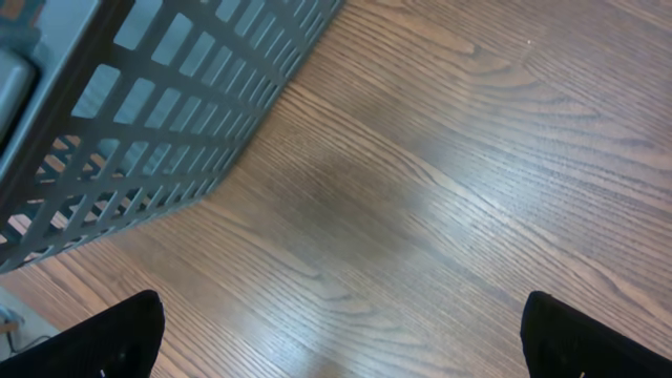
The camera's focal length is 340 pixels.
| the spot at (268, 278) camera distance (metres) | 0.38 |
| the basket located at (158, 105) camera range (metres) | 0.20 |
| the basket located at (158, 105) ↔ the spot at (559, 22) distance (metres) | 0.36 |
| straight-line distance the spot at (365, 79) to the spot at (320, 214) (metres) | 0.15 |
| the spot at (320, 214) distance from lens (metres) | 0.37 |
